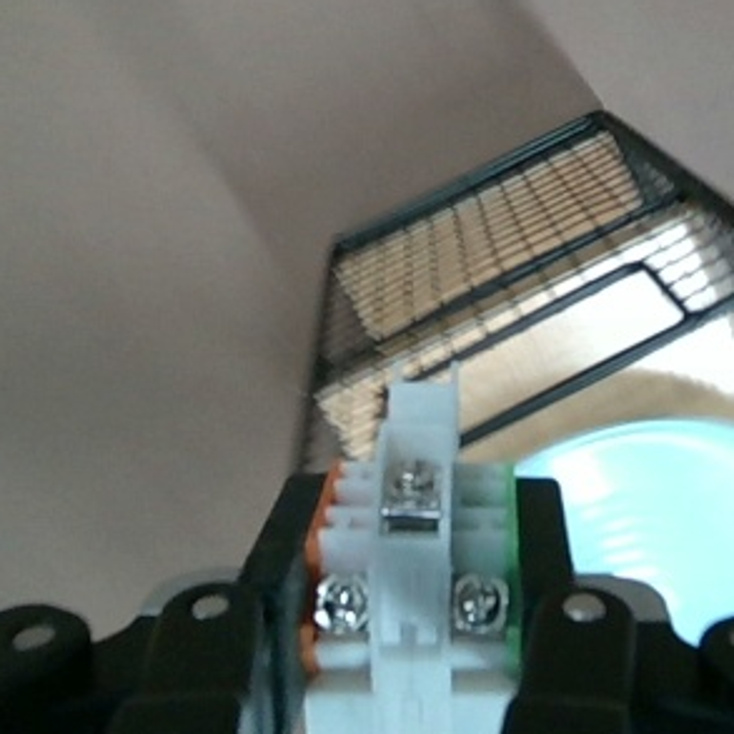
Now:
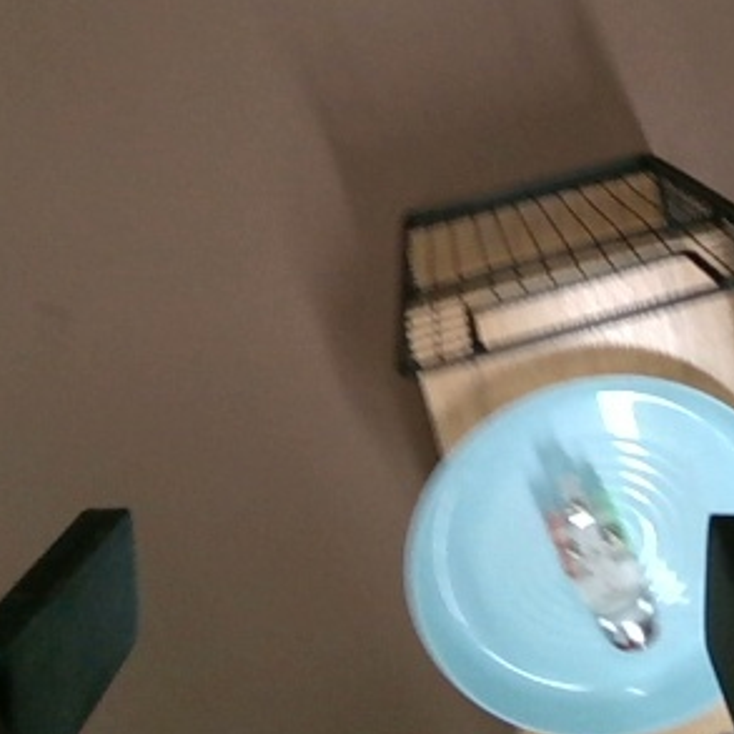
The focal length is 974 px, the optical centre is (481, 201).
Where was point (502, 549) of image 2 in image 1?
hidden
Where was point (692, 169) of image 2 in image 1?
[655, 116]
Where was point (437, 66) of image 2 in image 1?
[327, 63]
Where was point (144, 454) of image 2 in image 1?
[108, 566]
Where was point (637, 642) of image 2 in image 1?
hidden
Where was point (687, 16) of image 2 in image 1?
out of view
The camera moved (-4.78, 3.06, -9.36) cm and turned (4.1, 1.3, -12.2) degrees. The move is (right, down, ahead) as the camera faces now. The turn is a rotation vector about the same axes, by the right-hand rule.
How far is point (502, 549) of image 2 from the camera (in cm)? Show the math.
Match in image 1: hidden, so can't triangulate
Estimated depth ~ 45.5 cm
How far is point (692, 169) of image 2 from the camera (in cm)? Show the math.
Match in image 1: (655, 116)
Lens distortion: small
Corrected for the turn = (655, 116) rotated by (-4.1, -1.3, 12.2) degrees = (639, 222)
Shift in x = 639 - 692 = -53 px
Pixels from centre = 639 - 481 = 158 px
Depth = (focal length * move right - pixels from centre * move ahead) / shift = (974 * (-4.78) - 158 * (-9.36)) / (-53) = (-4655.72 - (-1478.88)) / (-53) = -3176.84 / (-53) = 59.9 cm
